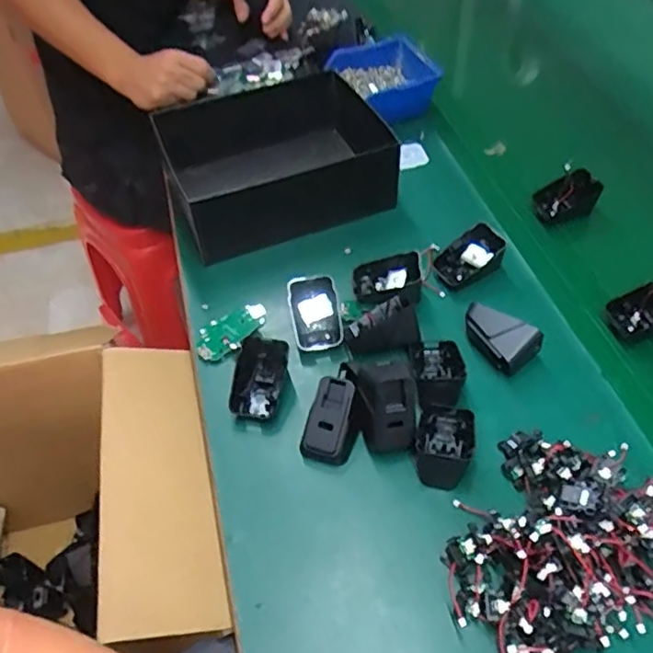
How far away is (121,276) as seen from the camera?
1.196 m

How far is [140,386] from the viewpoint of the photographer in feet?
2.248

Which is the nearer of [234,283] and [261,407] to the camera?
[261,407]

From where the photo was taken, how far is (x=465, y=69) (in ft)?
5.535

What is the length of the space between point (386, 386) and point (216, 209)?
0.868ft

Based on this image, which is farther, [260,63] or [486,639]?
[260,63]

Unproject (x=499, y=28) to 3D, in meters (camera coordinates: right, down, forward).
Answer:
(0.476, -0.819, 1.691)

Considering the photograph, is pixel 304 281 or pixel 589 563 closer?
pixel 589 563

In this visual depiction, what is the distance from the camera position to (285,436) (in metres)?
0.532

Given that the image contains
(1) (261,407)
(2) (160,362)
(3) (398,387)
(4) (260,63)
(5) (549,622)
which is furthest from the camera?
(4) (260,63)

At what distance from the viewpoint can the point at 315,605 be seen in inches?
17.13

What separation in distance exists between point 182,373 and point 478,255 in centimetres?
34.9

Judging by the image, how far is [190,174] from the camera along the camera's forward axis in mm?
755

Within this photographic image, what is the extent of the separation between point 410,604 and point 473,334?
0.784 feet

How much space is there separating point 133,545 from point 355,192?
42.7 centimetres

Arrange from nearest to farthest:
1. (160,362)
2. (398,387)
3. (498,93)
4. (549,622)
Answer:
(549,622) < (398,387) < (160,362) < (498,93)

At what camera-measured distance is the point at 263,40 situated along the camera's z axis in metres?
0.940

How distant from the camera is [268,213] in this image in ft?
2.127

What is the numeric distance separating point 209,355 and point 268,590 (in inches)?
8.80

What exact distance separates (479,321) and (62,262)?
1.248m

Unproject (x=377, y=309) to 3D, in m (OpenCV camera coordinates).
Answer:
(0.049, -0.016, 0.589)

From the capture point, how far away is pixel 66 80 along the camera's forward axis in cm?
79.7

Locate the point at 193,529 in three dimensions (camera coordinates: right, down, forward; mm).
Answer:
(-134, 204, 619)
